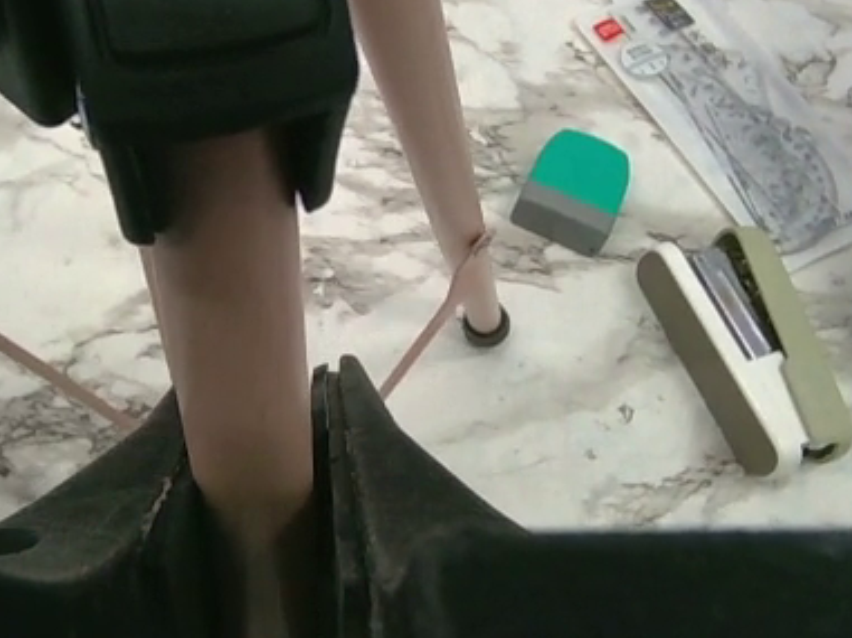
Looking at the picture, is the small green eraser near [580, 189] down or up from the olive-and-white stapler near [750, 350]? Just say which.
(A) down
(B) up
B

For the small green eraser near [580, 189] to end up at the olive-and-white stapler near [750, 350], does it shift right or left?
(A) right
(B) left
A

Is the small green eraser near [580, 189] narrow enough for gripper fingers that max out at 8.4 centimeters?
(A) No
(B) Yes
B

